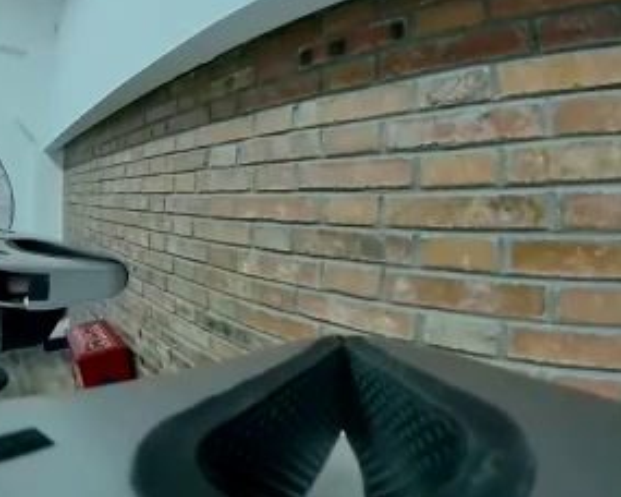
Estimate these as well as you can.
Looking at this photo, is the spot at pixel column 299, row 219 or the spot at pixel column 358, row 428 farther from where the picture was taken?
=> the spot at pixel column 299, row 219
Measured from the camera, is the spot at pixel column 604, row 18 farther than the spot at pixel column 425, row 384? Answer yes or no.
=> yes
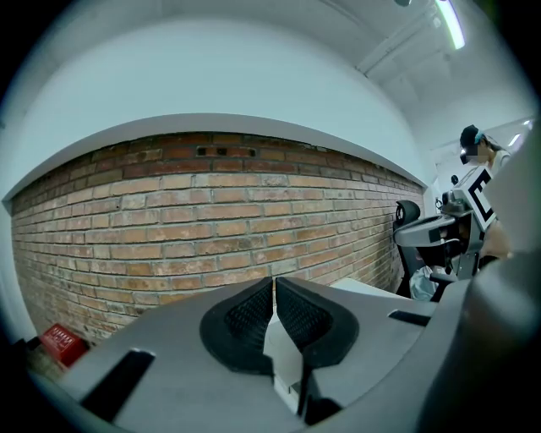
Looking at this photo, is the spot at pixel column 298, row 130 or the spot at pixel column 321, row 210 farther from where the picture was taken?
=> the spot at pixel column 321, row 210
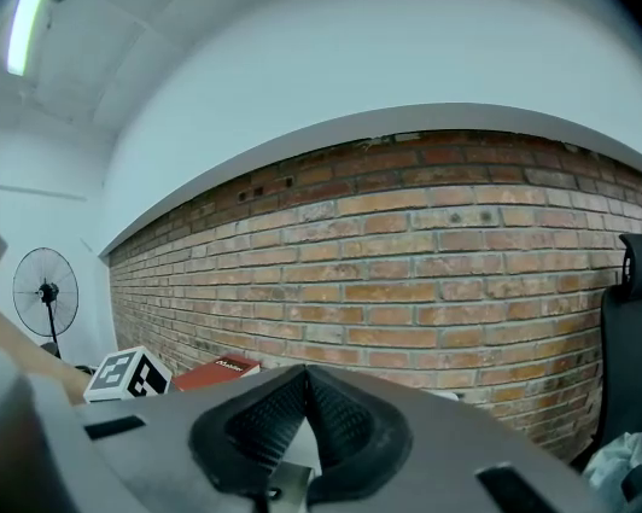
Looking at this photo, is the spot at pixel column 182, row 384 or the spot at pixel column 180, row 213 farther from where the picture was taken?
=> the spot at pixel column 180, row 213
